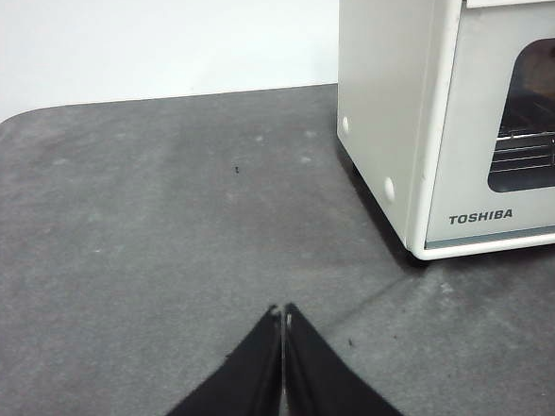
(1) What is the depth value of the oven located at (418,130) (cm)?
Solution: 24.0
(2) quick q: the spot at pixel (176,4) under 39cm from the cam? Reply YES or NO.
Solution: NO
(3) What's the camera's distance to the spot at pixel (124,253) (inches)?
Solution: 13.7
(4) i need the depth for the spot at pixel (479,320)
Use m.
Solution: 0.264
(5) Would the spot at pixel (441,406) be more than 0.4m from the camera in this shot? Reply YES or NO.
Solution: NO
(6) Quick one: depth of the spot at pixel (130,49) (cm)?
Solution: 64.6
